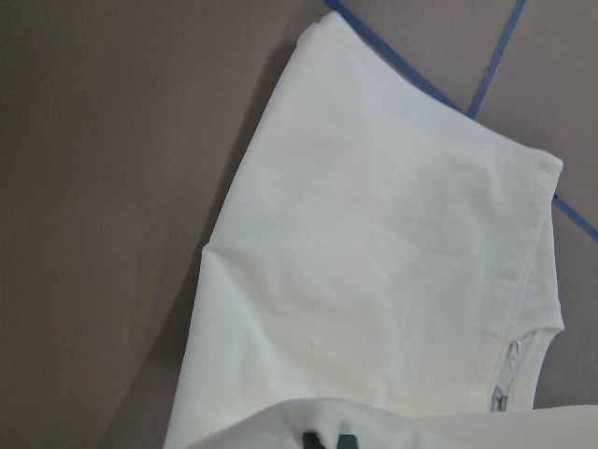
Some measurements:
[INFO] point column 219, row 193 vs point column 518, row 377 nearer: Point column 219, row 193.
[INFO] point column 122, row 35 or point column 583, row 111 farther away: Point column 583, row 111.
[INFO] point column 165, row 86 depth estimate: 29.7 cm.
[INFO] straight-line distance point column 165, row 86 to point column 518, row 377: 40.7 cm.
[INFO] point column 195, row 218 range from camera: 30.7 cm.
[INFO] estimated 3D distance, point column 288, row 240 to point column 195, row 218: 6.9 cm.
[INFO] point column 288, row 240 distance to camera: 32.3 cm.
